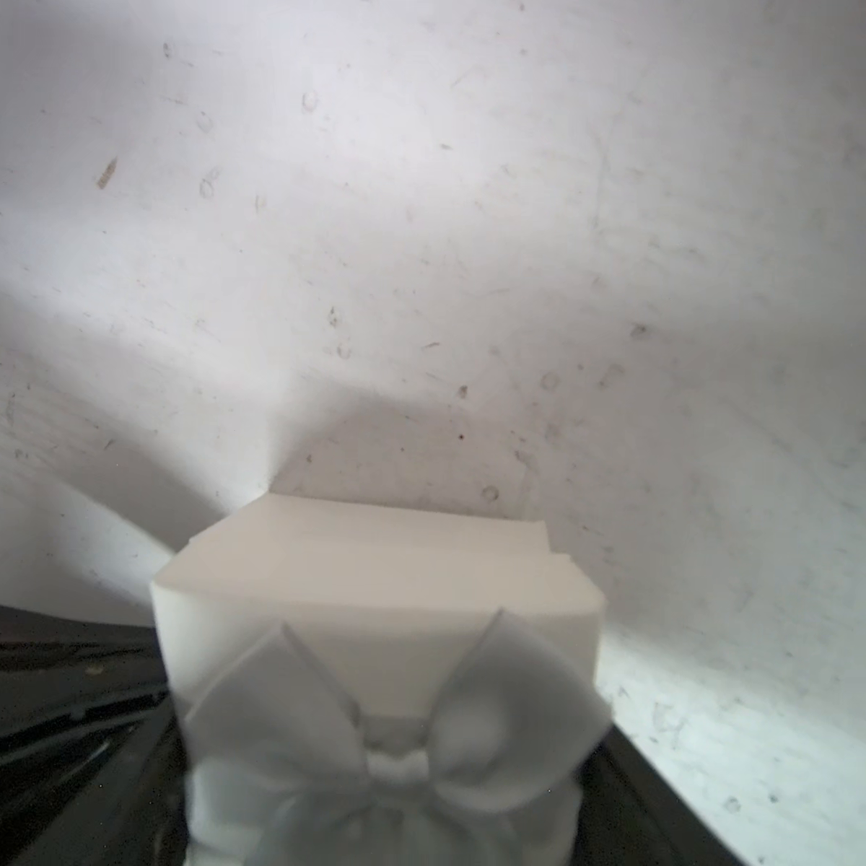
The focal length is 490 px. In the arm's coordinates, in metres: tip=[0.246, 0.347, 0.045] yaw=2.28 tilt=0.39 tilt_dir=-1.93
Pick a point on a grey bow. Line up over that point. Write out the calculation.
Grey bow: at (418, 807)
Spot straight below the gripper: (381, 704)
Gap right in the picture ≈ 0.010 m
Gap up in the picture ≈ 0.001 m
Picture right, in the arm's axes = (cos(yaw), sin(yaw)) = (cos(2.28), sin(2.28)) = (-0.651, 0.759)
Picture up, in the arm's axes = (-sin(yaw), cos(yaw)) = (-0.759, -0.651)
Move = gap right × picture right + gap up × picture up = 0.010 × (-0.651, 0.759) + 0.001 × (-0.759, -0.651) = (-0.007, 0.007) m
Goal = tip + move = (0.246, 0.347) + (-0.007, 0.007) = (0.239, 0.354) m
Distance to move = √((-0.007)² + 0.007²) = 0.010 m
Lined up before moving (within 0.02 m)? 0.010 < 0.02, so yes
